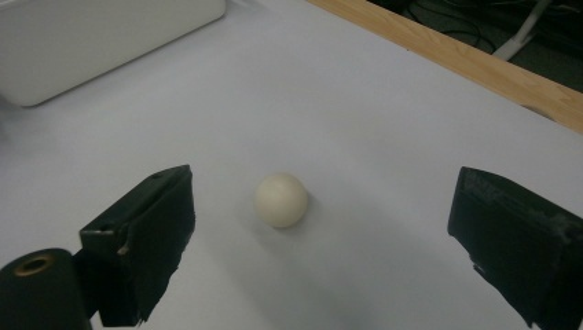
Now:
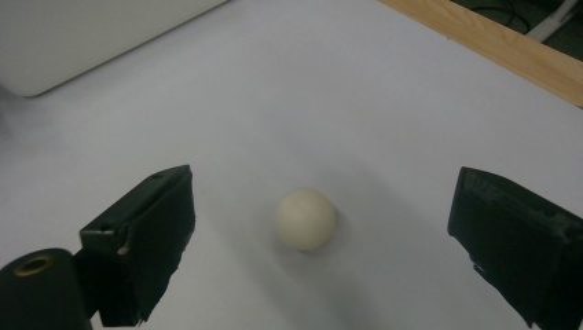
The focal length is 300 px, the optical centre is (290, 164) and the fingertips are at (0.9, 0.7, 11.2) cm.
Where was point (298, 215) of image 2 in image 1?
[274, 194]
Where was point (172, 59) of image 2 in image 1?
[163, 72]
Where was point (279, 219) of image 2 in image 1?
[259, 199]
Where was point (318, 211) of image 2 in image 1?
[291, 190]
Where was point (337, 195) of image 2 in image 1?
[312, 182]
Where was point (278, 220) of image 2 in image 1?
[258, 201]
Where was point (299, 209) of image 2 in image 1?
[275, 189]
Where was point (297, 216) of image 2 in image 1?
[274, 195]
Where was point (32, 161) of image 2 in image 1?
[29, 164]
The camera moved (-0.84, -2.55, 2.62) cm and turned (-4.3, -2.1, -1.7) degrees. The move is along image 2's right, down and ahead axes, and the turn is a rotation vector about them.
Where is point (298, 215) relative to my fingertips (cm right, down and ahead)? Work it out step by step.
Same point in image 1: (274, 194)
Lens distortion: small
With the camera's turn undone = (274, 194) rotated by (4.3, 2.1, 1.7) degrees = (285, 171)
Disparity in y = 171 - 215 = -44 px
Pixels from centre = 171 - 164 = 7 px
Depth = (focal length × move down - pixels from centre × move ahead) / disparity = (300 × (-2.55) - 7 × 2.62) / (-44) = (-765 - 18.34) / (-44) = -783.34 / (-44) = 17.8 cm
Right of the camera = (x - centre x) × depth / focal length = (298 - 290) × 17.8 / 300 = 0.5 cm
Down from the camera = (y - centre y) × depth / focal length = (215 - 164) × 17.8 / 300 = 3.0 cm
Offset = (right, down, depth) - fingertips = (0.5, 3.0, 17.8) - (0.9, 0.7, 11.2) = (-0.4, 2.3, 6.6) cm
Would closing now pinch that exact spot? no
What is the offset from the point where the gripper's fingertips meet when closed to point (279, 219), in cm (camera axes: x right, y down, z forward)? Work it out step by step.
Same point in image 1: (259, 199)
Lens distortion: small
With the camera's turn undone = (259, 199) rotated by (4.3, 2.1, 1.7) degrees = (270, 175)
Disparity in y = 175 - 219 = -44 px
Pixels from centre = 175 - 164 = 11 px
Depth = (focal length × move down - pixels from centre × move ahead) / disparity = (300 × (-2.55) - 11 × 2.62) / (-44) = (-765 - 28.82) / (-44) = -793.82 / (-44) = 18.0 cm
Right of the camera = (x - centre x) × depth / focal length = (279 - 290) × 18.0 / 300 = -0.7 cm
Down from the camera = (y - centre y) × depth / focal length = (219 - 164) × 18.0 / 300 = 3.3 cm
Offset = (right, down, depth) - fingertips = (-0.7, 3.3, 18.0) - (0.9, 0.7, 11.2) = (-1.6, 2.6, 6.8) cm
Would closing now pinch that exact spot? no
